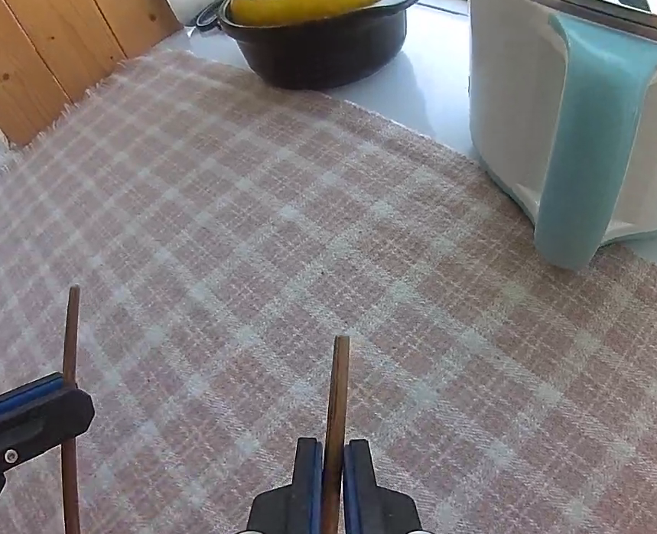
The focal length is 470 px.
Depth estimate for the surface at (23,493), please.
1: 23 centimetres 2: 50 centimetres
Answer: 1: 23 centimetres
How far away from the viewer does the surface at (378,70) sit?
1: 78 centimetres 2: 39 centimetres
Answer: 2: 39 centimetres
In terms of distance from the camera, does the surface at (135,415) exceed the surface at (133,48)?
1: Yes 2: No
Answer: 2: No
Is it the case that the surface at (417,65) is closer to the camera than the surface at (193,224)?
1: Yes 2: No
Answer: 2: No
Tell me the distance between the camera and the surface at (424,497).
1: 20 centimetres 2: 11 centimetres
Answer: 1: 20 centimetres
How far is the surface at (424,497) located from the surface at (133,48)?
1: 121 centimetres 2: 85 centimetres 3: 42 centimetres 4: 60 centimetres
Answer: 4: 60 centimetres
